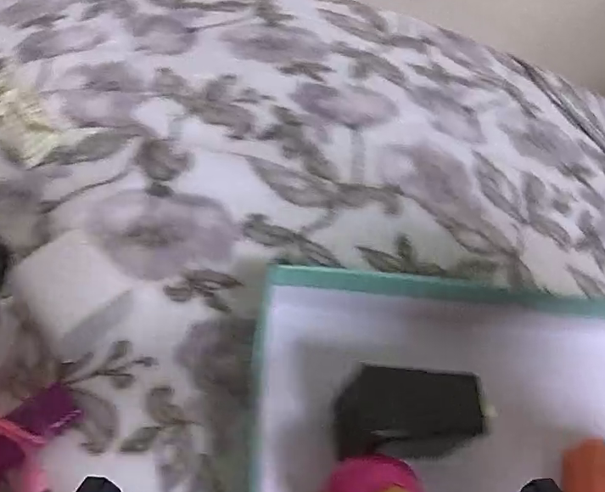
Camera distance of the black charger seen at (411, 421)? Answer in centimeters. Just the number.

18

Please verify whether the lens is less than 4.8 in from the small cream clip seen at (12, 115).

Nope

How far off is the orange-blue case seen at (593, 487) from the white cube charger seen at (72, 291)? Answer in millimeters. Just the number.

247

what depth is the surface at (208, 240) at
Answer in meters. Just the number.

0.26

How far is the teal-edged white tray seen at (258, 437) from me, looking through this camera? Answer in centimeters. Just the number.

18

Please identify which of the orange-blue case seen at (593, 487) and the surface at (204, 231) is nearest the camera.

orange-blue case seen at (593, 487)

